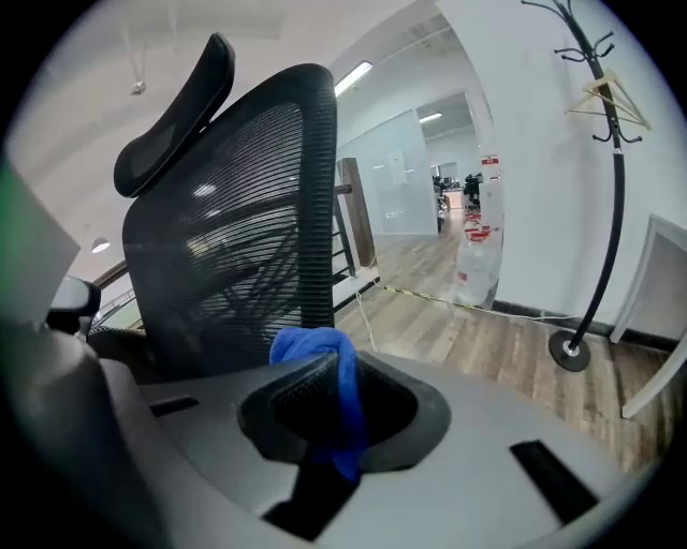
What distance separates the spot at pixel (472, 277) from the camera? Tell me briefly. Looks like 100.2 centimeters.
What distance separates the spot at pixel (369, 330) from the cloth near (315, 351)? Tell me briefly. Straight line: 110.6 centimeters.
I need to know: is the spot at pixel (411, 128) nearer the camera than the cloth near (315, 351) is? no
